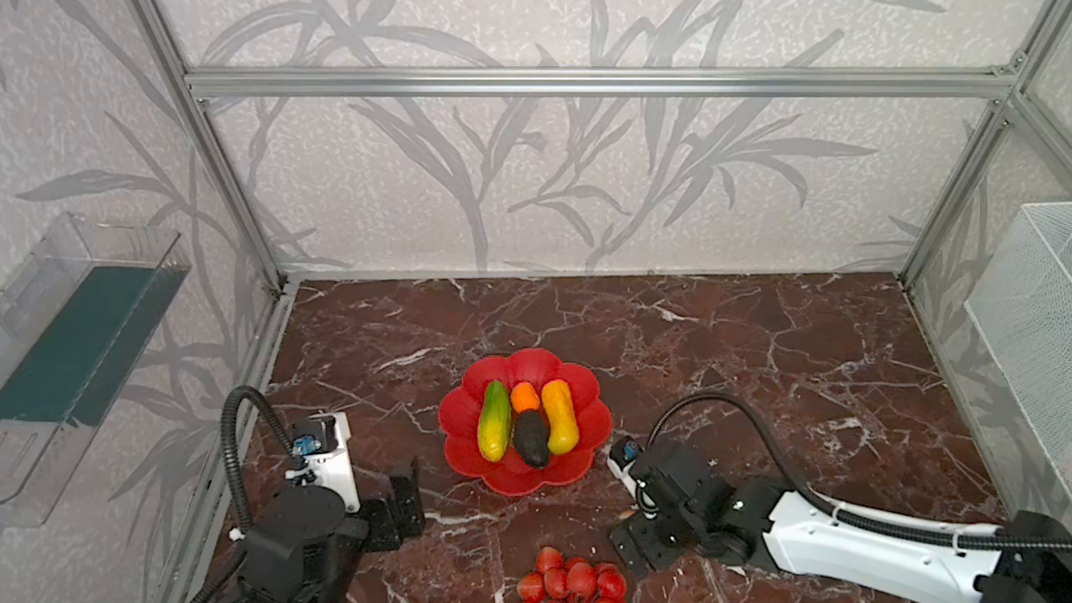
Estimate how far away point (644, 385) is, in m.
1.086
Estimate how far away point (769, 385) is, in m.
1.087
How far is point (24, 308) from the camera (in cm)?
70.8
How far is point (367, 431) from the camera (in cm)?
103.2
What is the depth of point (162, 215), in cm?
95.2
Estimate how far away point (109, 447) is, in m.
0.838
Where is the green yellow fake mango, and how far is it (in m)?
(494, 416), 1.005 m
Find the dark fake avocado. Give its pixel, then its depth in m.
(532, 431), 0.978 m
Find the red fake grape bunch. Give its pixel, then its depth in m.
(565, 601), 0.840 m
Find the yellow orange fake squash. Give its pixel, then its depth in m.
(565, 435), 0.980 m
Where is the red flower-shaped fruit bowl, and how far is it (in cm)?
(458, 416), 101.4 cm
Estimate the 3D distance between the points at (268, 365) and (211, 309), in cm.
12.6
